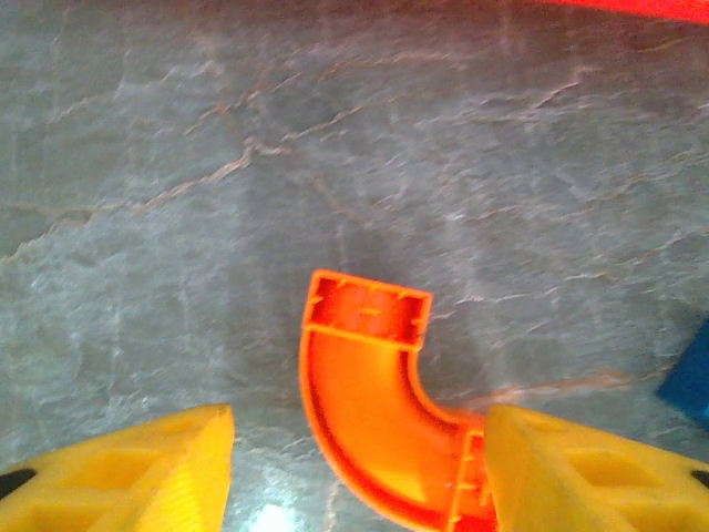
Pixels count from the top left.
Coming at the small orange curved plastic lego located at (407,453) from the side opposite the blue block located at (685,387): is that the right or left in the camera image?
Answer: Left
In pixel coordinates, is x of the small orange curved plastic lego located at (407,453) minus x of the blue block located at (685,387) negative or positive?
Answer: Negative
